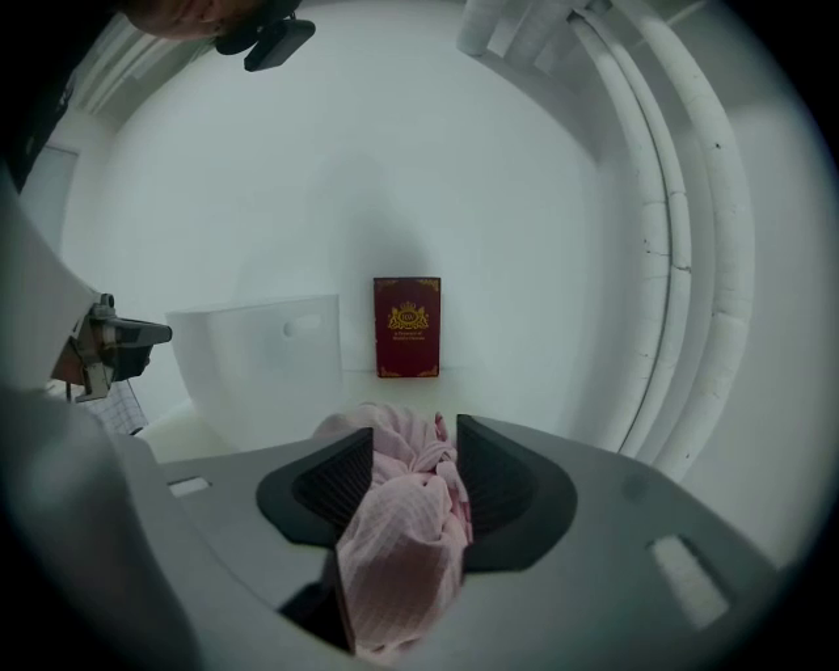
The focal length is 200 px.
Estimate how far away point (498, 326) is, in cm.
56.9
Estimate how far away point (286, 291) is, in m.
0.496
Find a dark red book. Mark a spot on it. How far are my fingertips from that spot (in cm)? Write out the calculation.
Where the fingertips would meet: pixel (407, 424), depth ≈ 10.7 cm
Dark red book: pixel (407, 304), depth ≈ 49.9 cm
Ahead = object depth − fingertip depth = 49.9 − 10.7 = 39.2 cm
Right of the fingertips ≈ -2.5 cm
Down from the fingertips ≈ -12.2 cm
Total distance = √(ahead² + right² + down²) = √(39.2² + (-2.5)² + (-12.2)²) = 41.1 cm
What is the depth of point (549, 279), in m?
0.545
